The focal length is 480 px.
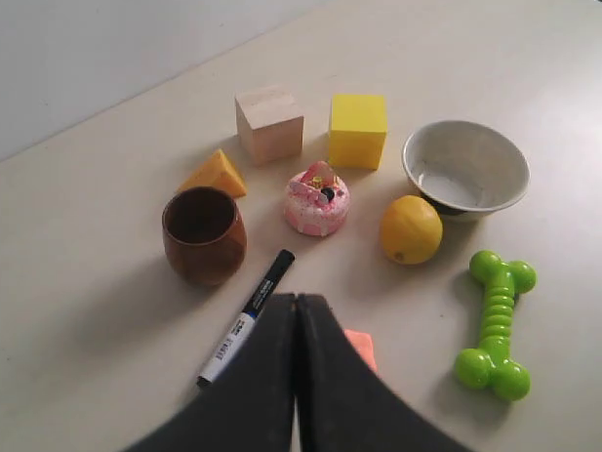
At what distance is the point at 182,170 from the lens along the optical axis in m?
0.552

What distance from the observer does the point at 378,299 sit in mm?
462

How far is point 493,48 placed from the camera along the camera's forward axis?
0.708 metres

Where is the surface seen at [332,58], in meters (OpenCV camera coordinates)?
(0.045, -0.243, 0.686)

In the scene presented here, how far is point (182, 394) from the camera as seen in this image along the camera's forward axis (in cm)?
40.6

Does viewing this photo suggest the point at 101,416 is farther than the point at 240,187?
No

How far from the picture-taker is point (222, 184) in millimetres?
500

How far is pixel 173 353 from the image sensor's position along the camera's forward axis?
426mm

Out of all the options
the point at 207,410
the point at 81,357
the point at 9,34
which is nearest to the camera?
the point at 207,410

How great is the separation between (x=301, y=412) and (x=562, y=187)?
21.39 inches

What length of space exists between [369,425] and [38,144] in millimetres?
607

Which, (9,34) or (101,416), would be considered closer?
(101,416)

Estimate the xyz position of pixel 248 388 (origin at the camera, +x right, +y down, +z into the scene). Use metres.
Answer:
(-0.008, 0.025, 0.076)

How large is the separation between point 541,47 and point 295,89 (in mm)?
378

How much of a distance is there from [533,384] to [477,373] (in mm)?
62

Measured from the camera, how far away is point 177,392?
1.335 ft

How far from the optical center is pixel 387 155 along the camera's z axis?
573mm

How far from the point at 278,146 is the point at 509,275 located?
0.897ft

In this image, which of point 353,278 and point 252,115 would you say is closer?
point 353,278

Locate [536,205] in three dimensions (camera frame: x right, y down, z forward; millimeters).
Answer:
(258, -23, 534)

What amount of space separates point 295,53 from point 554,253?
432 millimetres

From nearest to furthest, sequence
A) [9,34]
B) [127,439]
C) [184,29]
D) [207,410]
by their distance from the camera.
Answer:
[207,410], [127,439], [9,34], [184,29]

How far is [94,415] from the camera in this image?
1.297 feet
